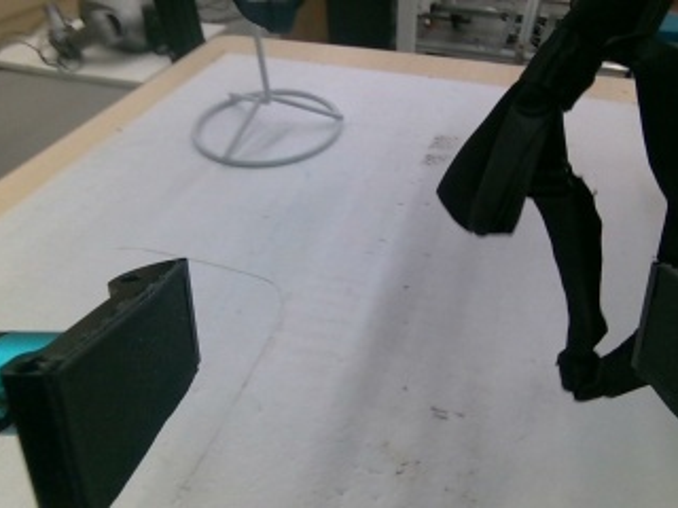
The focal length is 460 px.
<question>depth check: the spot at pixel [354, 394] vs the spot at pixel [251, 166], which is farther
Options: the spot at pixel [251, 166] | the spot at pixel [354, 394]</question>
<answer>the spot at pixel [251, 166]</answer>
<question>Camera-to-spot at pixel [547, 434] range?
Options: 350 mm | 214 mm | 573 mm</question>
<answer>214 mm</answer>
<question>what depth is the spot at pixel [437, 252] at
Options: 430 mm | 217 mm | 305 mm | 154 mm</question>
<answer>305 mm</answer>
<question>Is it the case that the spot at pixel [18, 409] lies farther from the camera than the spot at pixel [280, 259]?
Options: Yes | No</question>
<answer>No</answer>
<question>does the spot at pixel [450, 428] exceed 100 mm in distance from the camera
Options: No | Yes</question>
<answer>Yes</answer>
